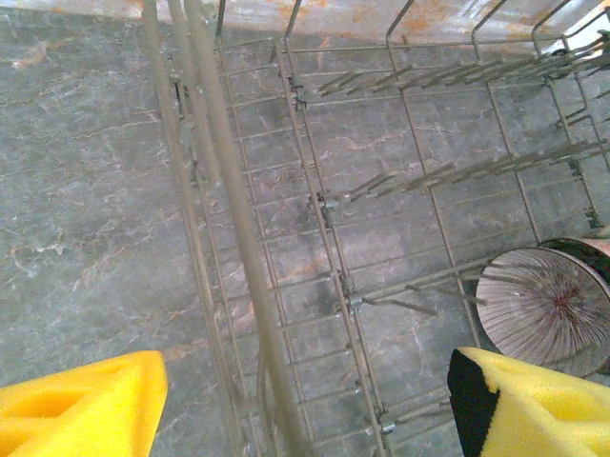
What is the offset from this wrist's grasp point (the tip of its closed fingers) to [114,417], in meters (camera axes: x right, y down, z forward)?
(-0.037, 0.002, -0.021)

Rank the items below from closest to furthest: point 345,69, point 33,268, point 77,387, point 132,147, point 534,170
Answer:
1. point 77,387
2. point 33,268
3. point 132,147
4. point 345,69
5. point 534,170

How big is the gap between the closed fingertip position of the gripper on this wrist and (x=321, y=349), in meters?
0.253

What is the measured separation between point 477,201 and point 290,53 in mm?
257

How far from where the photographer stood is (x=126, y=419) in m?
0.077

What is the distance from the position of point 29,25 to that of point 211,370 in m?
0.339

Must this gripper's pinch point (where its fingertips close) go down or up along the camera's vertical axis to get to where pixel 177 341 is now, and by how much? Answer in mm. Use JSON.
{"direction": "down", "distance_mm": 57}

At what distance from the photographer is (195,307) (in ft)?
1.033

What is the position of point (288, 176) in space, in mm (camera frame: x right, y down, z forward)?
(-12, -51, 361)

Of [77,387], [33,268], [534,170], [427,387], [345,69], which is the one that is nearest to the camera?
[77,387]

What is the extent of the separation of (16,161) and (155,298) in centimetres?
15.8

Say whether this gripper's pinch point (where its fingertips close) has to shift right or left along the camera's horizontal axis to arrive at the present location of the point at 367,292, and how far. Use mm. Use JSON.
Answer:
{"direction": "right", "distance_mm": 63}

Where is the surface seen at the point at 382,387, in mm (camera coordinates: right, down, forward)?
(76, 146, 343)

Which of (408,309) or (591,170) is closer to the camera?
(408,309)

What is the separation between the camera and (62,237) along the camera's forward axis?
0.980ft

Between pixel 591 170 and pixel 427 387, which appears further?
pixel 591 170

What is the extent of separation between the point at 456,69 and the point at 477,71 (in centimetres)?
3.1

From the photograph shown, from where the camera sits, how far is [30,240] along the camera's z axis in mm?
292

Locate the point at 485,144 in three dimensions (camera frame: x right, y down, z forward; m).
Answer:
(0.216, -0.099, 0.435)

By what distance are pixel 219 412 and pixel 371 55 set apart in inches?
15.37

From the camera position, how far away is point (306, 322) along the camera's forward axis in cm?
33.4

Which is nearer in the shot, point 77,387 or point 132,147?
point 77,387

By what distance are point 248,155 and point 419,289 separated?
0.696 ft

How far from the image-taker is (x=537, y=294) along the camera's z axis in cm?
34.7

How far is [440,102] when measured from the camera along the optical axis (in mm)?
430

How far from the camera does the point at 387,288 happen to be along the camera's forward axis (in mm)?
362

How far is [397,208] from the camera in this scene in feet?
1.265
